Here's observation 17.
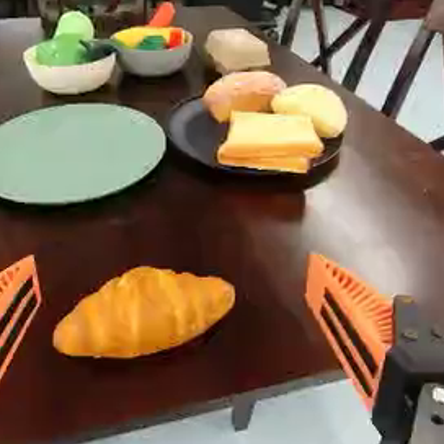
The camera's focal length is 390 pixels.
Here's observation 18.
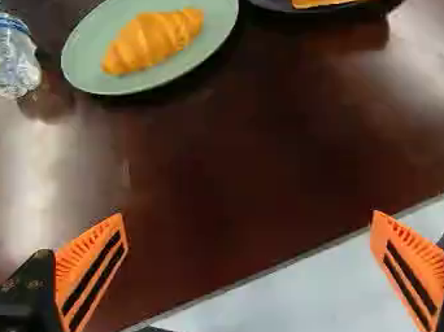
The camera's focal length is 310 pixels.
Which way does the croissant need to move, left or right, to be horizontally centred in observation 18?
right
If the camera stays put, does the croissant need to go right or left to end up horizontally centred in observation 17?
right
